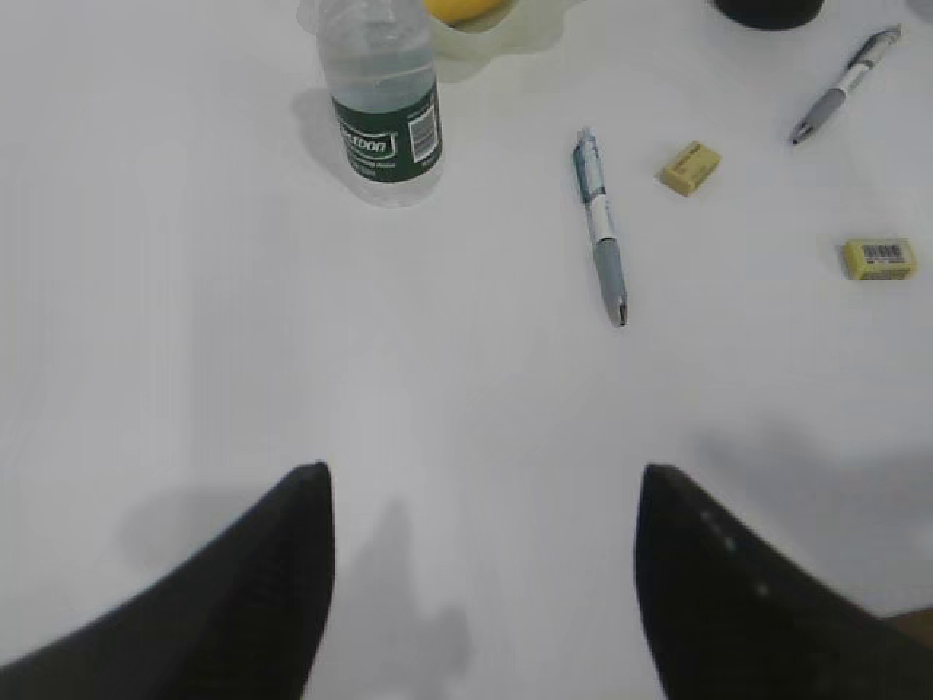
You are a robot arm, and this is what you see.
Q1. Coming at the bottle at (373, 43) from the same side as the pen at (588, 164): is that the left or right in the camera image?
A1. Right.

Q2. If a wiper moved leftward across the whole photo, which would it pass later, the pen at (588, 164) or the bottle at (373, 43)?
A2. The bottle.

